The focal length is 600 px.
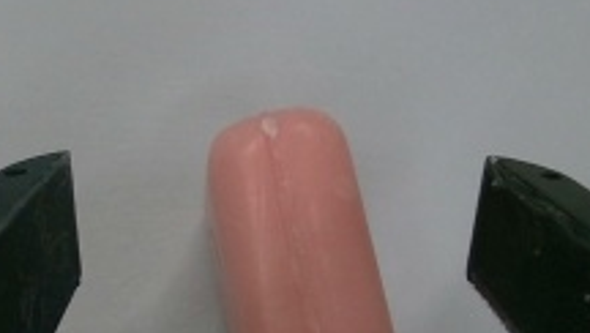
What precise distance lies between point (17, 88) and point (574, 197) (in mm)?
149

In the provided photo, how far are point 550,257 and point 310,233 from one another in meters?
0.04

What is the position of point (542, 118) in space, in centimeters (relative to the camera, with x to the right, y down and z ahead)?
(7.5, -1.4, 19.1)

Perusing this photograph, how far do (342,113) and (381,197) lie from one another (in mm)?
28

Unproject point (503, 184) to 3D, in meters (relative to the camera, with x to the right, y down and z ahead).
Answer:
(0.034, 0.003, 0.101)

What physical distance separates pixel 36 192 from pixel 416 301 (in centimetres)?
11.2

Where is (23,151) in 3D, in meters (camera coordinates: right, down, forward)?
(-0.078, -0.004, 0.164)

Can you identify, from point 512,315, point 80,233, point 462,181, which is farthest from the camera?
point 462,181

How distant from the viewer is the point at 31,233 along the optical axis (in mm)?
85

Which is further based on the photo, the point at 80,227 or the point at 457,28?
the point at 457,28

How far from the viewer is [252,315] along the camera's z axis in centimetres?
10.9

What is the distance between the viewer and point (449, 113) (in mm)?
187

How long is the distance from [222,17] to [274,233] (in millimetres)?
98

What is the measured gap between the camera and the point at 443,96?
189 mm

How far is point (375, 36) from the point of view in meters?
0.19

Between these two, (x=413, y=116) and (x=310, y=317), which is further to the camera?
(x=413, y=116)

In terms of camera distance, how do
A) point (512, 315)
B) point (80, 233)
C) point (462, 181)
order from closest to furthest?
point (512, 315)
point (80, 233)
point (462, 181)

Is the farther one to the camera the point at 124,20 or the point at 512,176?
the point at 124,20

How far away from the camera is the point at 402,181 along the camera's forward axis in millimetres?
177

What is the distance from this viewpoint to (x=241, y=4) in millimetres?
190

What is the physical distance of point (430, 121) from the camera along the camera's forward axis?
0.18 metres

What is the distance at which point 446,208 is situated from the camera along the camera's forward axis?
17.7cm
